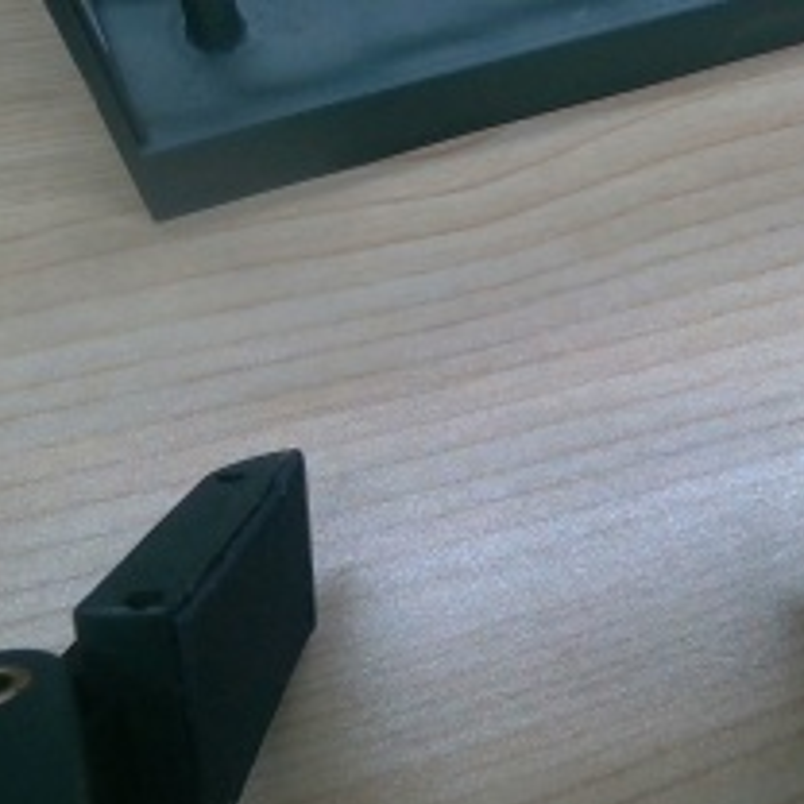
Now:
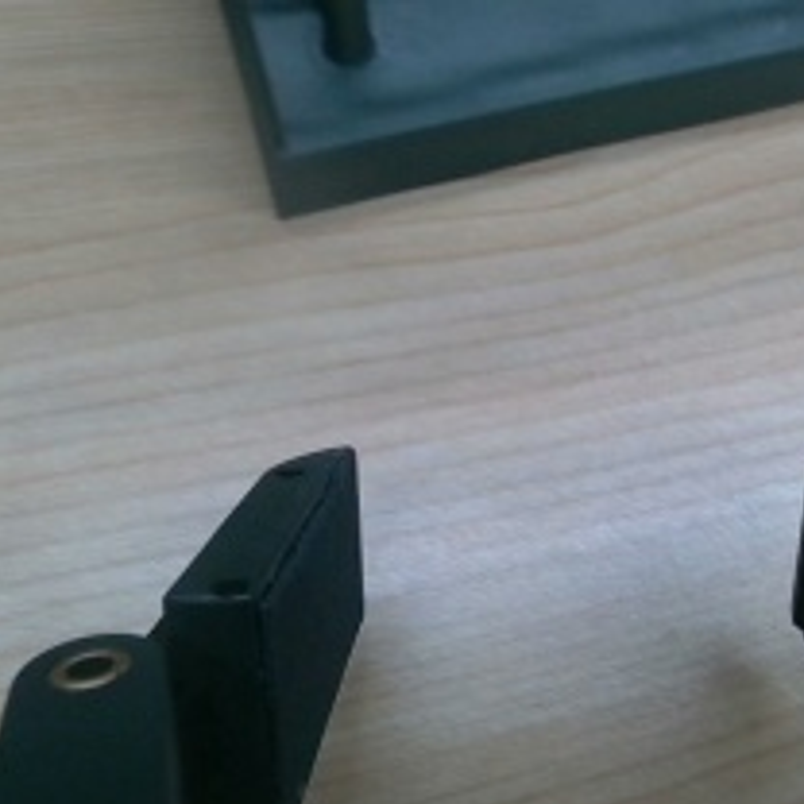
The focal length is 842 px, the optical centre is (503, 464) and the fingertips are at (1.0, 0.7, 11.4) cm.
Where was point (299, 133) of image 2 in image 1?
[164, 127]
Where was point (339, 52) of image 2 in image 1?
[203, 37]
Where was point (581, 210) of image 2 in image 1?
[482, 193]
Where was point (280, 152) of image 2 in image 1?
[142, 149]
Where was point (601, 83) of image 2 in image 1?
[502, 51]
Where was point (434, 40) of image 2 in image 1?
[310, 17]
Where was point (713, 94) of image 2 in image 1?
[623, 60]
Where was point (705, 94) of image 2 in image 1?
[614, 61]
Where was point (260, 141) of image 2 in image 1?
[117, 138]
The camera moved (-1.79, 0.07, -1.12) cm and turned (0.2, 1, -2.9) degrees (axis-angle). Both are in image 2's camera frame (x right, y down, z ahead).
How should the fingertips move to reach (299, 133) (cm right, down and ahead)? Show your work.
Same point in image 1: (164, 127)
Lens distortion: small
Corrected for the turn = (164, 127) rotated by (-0.2, -1, 2.9) degrees = (165, 111)
Disparity in x = 165 − 299 = -134 px
Pixels from centre = 165 − 503 = -338 px
Depth = (focal length × move right − pixels from centre × move ahead) / disparity = (842 × (-1.79) − (-338) × (-1.12)) / (-134) = (-1507.18 − 378.56) / (-134) = -1885.74 / (-134) = 14.1 cm
Right of the camera = (x − centre x) × depth / focal length = (299 − 503) × 14.1 / 842 = -3.4 cm
Down from the camera = (y − centre y) × depth / focal length = (133 − 464) × 14.1 / 842 = -5.5 cm
Offset = (right, down, depth) − fingertips = (-3.4, -5.5, 14.1) − (1.0, 0.7, 11.4) = (-4.4, -6.2, 2.7) cm
Would closing now pinch that exact spot? no
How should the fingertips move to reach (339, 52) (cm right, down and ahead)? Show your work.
Same point in image 1: (203, 37)
Lens distortion: small
Corrected for the turn = (203, 37) rotated by (-0.2, -1, 2.9) degrees = (209, 23)
Disparity in x = 209 − 339 = -130 px
Pixels from centre = 209 − 503 = -294 px
Depth = (focal length × move right − pixels from centre × move ahead) / disparity = (842 × (-1.79) − (-294) × (-1.12)) / (-130) = (-1507.18 − 329.28) / (-130) = -1836.46 / (-130) = 14.1 cm
Right of the camera = (x − centre x) × depth / focal length = (339 − 503) × 14.1 / 842 = -2.7 cm
Down from the camera = (y − centre y) × depth / focal length = (52 − 464) × 14.1 / 842 = -6.9 cm
Offset = (right, down, depth) − fingertips = (-2.7, -6.9, 14.1) − (1.0, 0.7, 11.4) = (-3.7, -7.6, 2.7) cm
Would closing now pinch that exact spot? no
